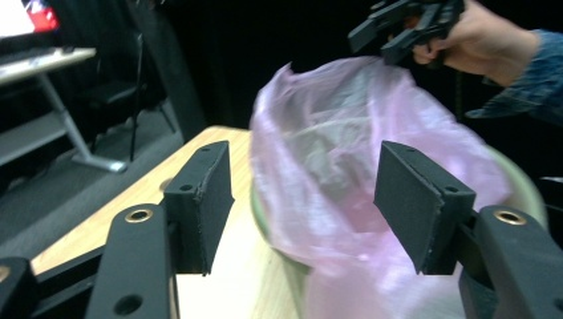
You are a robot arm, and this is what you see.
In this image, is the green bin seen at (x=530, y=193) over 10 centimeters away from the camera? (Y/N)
Y
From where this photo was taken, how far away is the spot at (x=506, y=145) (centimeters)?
114 centimeters
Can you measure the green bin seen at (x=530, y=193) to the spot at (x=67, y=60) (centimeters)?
186 centimeters
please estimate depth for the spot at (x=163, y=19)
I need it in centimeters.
140 centimeters
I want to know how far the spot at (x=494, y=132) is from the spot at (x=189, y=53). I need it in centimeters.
148 centimeters
